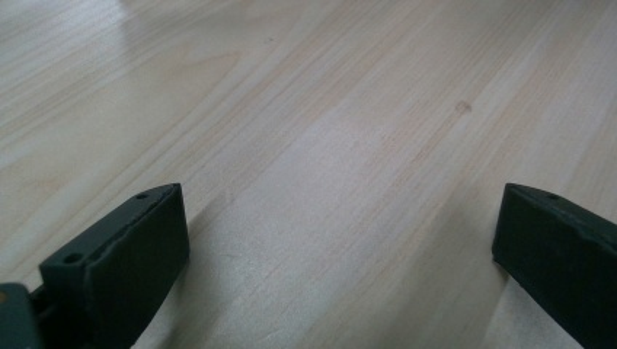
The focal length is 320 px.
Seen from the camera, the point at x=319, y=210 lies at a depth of 107 mm.
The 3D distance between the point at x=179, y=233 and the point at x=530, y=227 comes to 87 mm.
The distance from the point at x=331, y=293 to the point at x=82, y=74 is 135 mm.
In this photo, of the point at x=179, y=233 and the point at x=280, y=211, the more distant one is the point at x=280, y=211.
